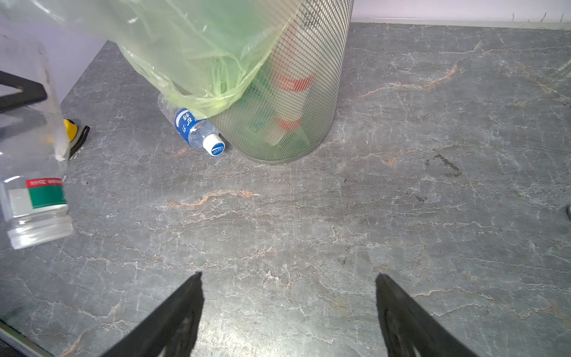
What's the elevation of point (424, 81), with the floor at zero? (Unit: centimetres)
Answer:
Around 0.0 cm
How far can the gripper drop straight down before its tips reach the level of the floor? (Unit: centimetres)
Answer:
Around 21.0 cm
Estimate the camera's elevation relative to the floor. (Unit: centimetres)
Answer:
Around 31.6 cm
